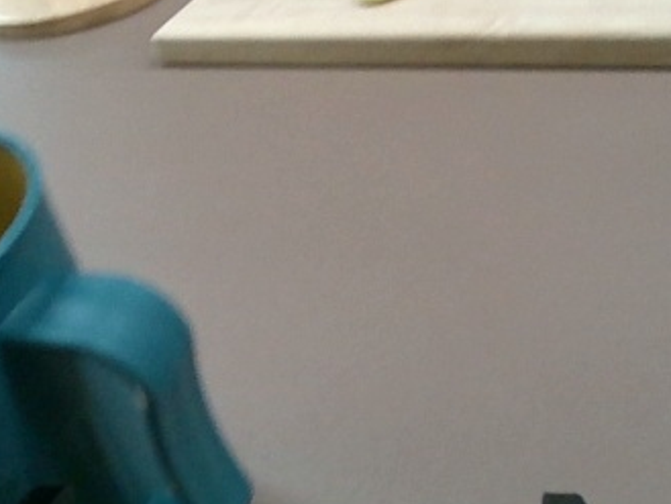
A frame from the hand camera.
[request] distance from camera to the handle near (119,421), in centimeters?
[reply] 15 centimeters
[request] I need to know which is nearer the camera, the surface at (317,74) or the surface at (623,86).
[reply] The surface at (623,86)
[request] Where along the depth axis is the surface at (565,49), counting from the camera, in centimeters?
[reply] 35 centimeters
